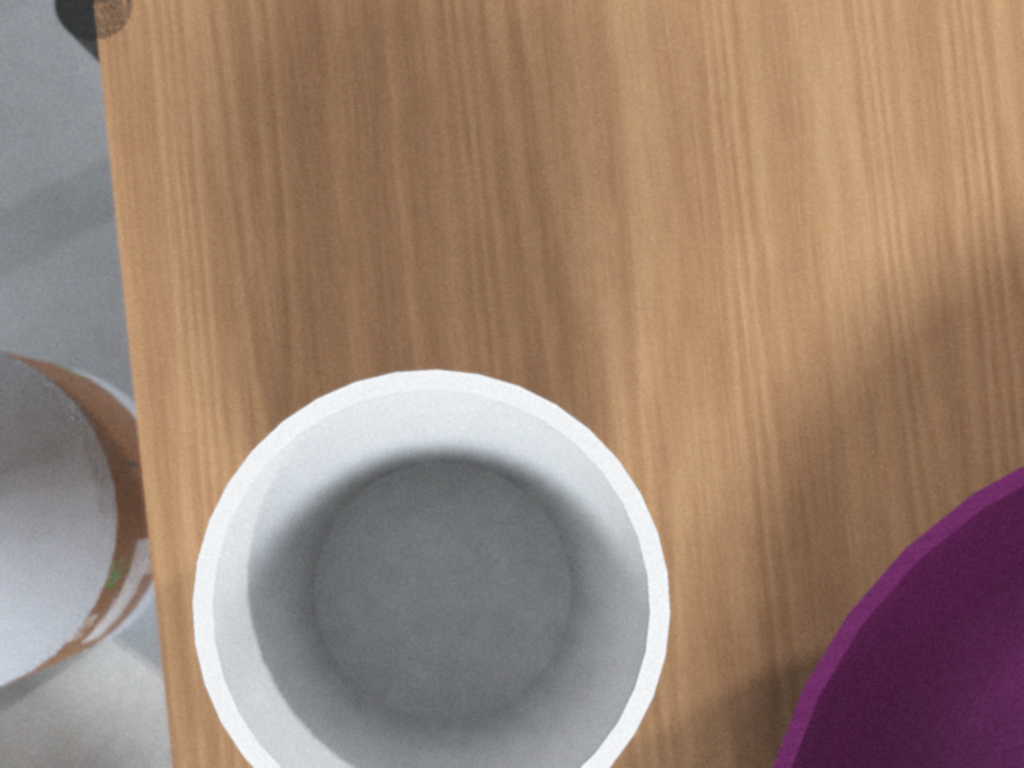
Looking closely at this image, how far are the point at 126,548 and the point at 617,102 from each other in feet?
0.614

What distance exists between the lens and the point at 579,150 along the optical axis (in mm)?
655

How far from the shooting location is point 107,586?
0.768 metres

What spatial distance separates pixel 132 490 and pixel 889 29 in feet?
0.741

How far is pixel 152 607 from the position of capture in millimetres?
909

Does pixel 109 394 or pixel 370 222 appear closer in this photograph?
pixel 370 222

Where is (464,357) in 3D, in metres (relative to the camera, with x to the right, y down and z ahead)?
(-0.009, -0.005, 0.654)

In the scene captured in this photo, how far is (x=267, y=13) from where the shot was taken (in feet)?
2.151

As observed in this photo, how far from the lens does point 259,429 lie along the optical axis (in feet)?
2.145

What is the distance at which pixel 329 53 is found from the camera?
25.81 inches

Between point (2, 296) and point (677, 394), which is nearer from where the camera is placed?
point (677, 394)

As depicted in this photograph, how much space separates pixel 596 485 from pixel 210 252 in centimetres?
11.2

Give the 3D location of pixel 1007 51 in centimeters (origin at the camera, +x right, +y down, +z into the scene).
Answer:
(9.1, -6.1, 65.5)

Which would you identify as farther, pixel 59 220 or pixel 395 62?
pixel 59 220

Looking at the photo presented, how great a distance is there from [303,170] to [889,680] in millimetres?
142

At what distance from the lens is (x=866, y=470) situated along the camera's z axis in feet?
2.144

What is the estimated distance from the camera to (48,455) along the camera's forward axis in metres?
0.712
